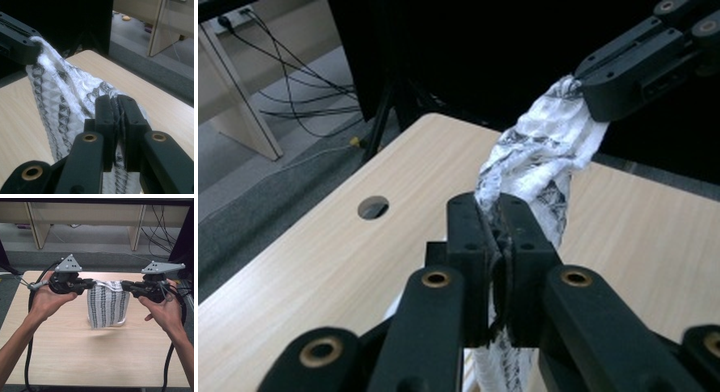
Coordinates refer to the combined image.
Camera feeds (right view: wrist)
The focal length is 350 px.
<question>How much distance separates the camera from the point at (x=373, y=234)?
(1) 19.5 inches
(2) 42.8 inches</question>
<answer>(1)</answer>
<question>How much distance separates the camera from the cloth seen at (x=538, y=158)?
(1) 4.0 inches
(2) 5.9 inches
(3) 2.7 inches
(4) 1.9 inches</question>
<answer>(2)</answer>
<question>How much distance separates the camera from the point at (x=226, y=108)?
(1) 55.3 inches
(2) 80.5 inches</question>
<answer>(1)</answer>
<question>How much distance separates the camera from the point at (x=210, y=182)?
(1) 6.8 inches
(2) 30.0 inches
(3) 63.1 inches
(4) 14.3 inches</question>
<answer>(3)</answer>
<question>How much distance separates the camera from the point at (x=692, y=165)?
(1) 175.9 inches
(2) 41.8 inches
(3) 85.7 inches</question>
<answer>(2)</answer>
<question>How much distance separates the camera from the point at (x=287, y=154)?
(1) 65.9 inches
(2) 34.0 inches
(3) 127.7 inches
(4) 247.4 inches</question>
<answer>(1)</answer>
